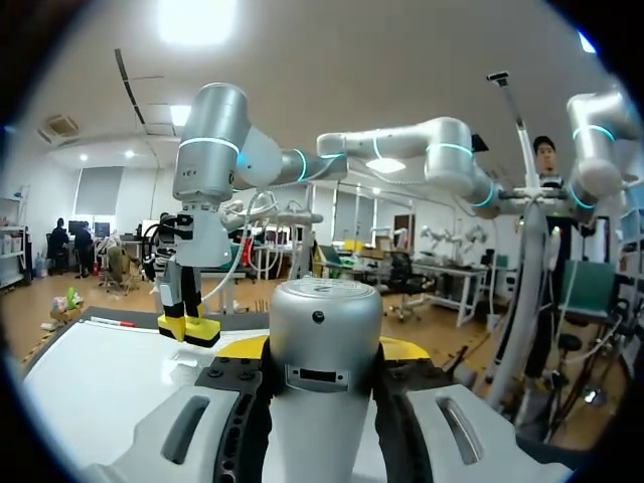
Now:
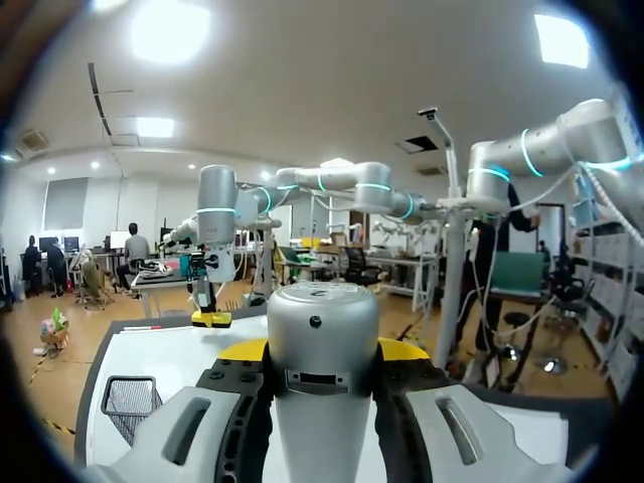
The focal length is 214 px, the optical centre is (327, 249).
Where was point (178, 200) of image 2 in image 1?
hidden
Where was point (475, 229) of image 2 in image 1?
[556, 228]
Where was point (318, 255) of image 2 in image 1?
[360, 258]
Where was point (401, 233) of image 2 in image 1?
[449, 241]
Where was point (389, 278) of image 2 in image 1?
[434, 288]
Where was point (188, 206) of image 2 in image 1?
hidden
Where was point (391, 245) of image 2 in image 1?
[438, 252]
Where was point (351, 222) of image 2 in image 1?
[396, 227]
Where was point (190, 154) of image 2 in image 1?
hidden
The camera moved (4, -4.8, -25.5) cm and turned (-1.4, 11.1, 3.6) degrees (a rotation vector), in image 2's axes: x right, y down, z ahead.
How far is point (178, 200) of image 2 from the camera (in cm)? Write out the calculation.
Match in image 1: hidden, so can't triangulate
Depth: about 378.4 cm
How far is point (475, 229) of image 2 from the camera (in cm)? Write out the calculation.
Match in image 1: (556, 228)
Lens distortion: too large to triangulate
Depth: about 83.6 cm
